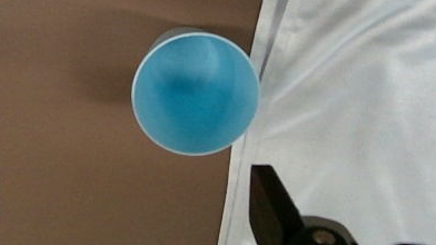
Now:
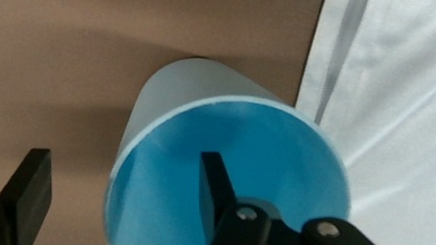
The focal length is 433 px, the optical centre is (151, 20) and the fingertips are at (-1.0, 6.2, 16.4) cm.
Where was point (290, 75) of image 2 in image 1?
[246, 37]
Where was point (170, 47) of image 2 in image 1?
[170, 20]
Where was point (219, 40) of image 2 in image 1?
[200, 16]
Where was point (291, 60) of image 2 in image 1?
[246, 28]
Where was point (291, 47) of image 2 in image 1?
[246, 20]
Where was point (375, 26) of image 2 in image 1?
[296, 6]
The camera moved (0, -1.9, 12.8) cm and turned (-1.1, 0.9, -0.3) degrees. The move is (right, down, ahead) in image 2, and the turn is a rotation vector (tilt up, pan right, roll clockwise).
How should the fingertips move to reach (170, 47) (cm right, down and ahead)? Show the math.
Match in image 1: (170, 20)
Lens distortion: small
With the camera's turn undone = (170, 20) rotated by (1.1, -0.9, 0.3) degrees = (163, 12)
Shift in y = 12 − 47 = -35 px
Pixels from centre = 12 − 20 = -8 px
Depth = (focal length × move down − pixels from centre × move ahead) / shift = (433 × (-1.9) − (-8) × 12.8) / (-35) = (-822.7 − (-102.4)) / (-35) = -720.3 / (-35) = 20.6 cm
Right of the camera = (x − centre x) × depth / focal length = (170 − 151) × 20.6 / 433 = 0.9 cm
Down from the camera = (y − centre y) × depth / focal length = (47 − 20) × 20.6 / 433 = 1.3 cm
From the fingertips = (right, down, depth) − fingertips = (0.9, 1.3, 20.6) − (-1.0, 6.2, 16.4) = (1.9, -4.9, 4.2) cm
Is that point where the fingertips would close? no
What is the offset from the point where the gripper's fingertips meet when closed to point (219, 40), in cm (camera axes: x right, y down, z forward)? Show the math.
Match in image 1: (200, 16)
Lens distortion: small
With the camera's turn undone = (200, 16) rotated by (1.1, -0.9, 0.3) degrees = (193, 8)
Shift in y = 8 − 40 = -32 px
Pixels from centre = 8 − 20 = -12 px
Depth = (focal length × move down − pixels from centre × move ahead) / shift = (433 × (-1.9) − (-12) × 12.8) / (-32) = (-822.7 − (-153.6)) / (-32) = -669.1 / (-32) = 20.9 cm
Right of the camera = (x − centre x) × depth / focal length = (219 − 151) × 20.9 / 433 = 3.3 cm
Down from the camera = (y − centre y) × depth / focal length = (40 − 20) × 20.9 / 433 = 1.0 cm
From the fingertips = (right, down, depth) − fingertips = (3.3, 1.0, 20.9) − (-1.0, 6.2, 16.4) = (4.3, -5.2, 4.5) cm
Is that point where the fingertips would close? no
